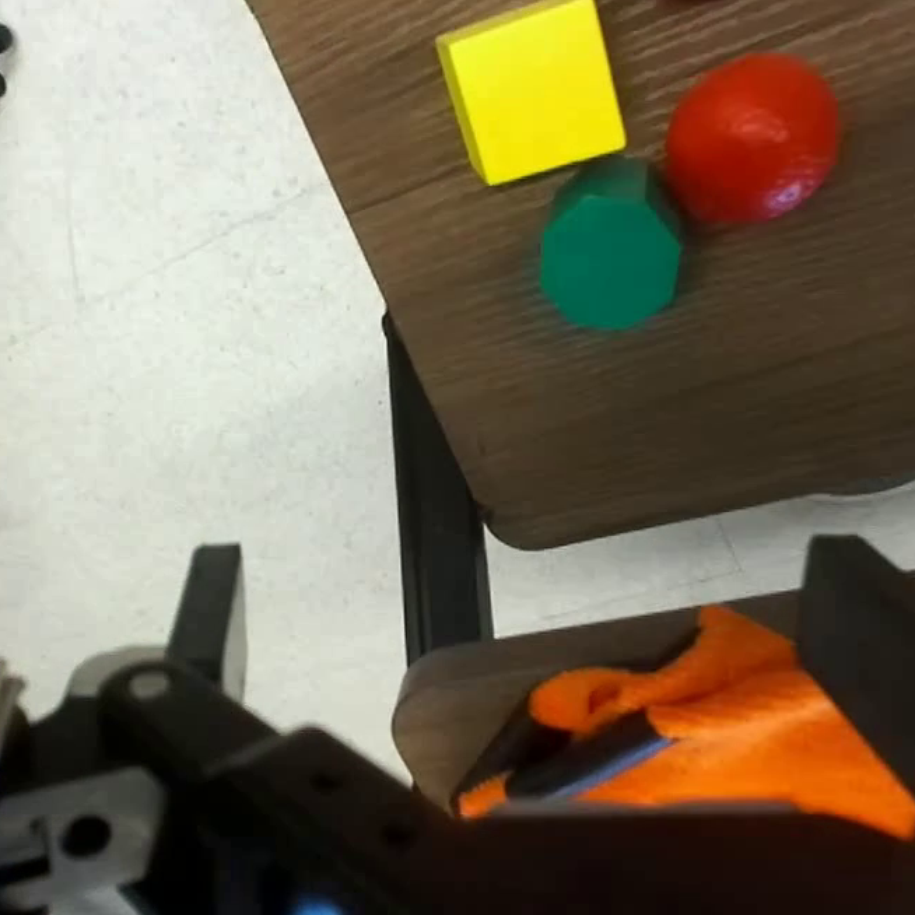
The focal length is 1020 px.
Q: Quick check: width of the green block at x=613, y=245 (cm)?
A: 3.6
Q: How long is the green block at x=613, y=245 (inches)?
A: 2.1
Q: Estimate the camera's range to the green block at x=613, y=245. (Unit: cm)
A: 27.8
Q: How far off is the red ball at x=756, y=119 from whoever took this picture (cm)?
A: 25.6
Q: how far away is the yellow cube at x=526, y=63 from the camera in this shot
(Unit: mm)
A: 272
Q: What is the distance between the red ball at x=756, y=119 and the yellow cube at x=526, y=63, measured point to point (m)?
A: 0.060
